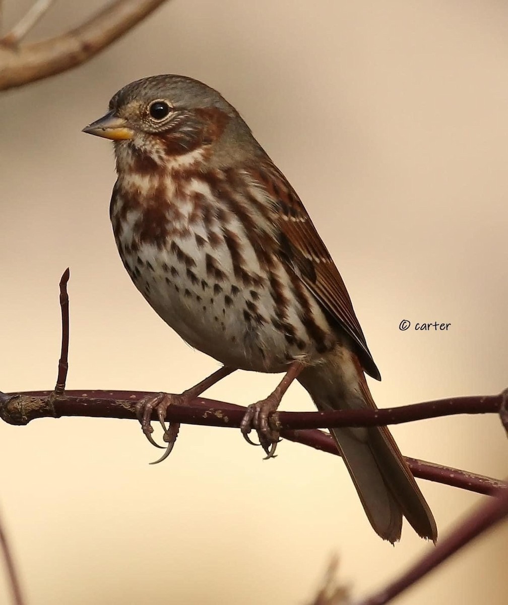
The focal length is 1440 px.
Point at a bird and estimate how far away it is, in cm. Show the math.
Position in the image: (242, 278)
Opposite edges: (126, 85), (431, 539)
Span in pixels = √((431 − 126)² + (539 − 85)²) = 547 px
Physical span ≈ 16.0 cm
Depth = focal length × physical span ÷ span in pixels = 1440 × 16.0 ÷ 547 = 42.1 cm
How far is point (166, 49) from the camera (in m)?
0.579
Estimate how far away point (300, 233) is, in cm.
43.6
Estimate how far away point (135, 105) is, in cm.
41.0
